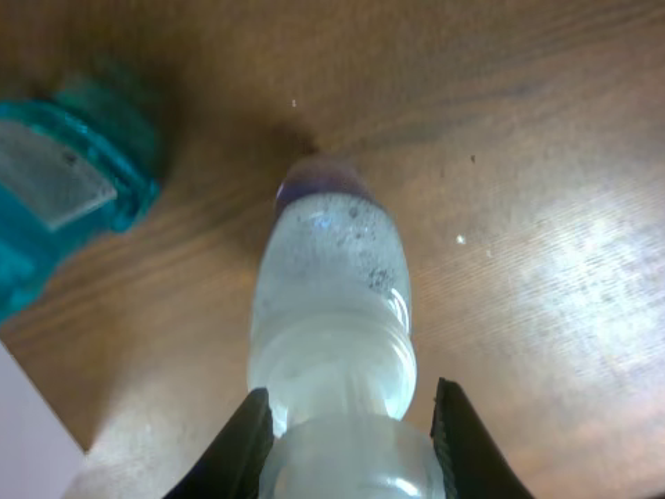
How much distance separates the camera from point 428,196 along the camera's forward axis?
0.801 ft

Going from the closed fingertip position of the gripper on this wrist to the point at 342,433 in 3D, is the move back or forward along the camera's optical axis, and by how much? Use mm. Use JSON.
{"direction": "back", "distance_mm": 20}

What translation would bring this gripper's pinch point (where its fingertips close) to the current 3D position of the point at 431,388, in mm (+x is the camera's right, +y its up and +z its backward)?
(65, -55, -194)

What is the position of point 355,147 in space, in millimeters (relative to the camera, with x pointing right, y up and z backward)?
(12, 53, -234)

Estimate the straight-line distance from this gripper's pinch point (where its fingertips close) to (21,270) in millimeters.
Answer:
109

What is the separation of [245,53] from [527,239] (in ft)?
0.59

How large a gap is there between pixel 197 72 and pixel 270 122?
0.140 feet

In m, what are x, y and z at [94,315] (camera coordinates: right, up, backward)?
(-0.142, -0.039, -0.267)

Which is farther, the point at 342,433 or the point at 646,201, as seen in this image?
the point at 646,201

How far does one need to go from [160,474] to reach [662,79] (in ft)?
1.27

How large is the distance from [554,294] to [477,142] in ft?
0.34

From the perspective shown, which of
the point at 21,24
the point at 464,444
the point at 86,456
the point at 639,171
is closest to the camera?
the point at 464,444

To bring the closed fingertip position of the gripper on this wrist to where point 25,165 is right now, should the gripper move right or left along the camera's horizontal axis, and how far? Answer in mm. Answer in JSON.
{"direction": "left", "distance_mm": 110}

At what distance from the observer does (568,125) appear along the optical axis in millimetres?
232

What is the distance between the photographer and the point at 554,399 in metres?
0.29

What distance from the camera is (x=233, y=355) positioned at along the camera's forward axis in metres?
0.28

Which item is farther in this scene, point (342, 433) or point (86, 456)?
point (86, 456)

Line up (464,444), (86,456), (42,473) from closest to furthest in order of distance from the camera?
(464,444)
(42,473)
(86,456)

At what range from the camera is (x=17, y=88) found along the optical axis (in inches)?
8.70

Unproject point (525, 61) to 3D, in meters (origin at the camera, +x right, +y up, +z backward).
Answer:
(0.095, 0.093, -0.221)

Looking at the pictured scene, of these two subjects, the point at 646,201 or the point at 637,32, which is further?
the point at 646,201

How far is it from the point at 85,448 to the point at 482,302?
28.1cm

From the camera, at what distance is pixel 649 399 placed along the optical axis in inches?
11.63

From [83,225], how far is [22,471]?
180 millimetres

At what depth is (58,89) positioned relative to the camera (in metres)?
0.22

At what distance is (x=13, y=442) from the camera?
0.26 meters

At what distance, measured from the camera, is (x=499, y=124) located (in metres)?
0.23
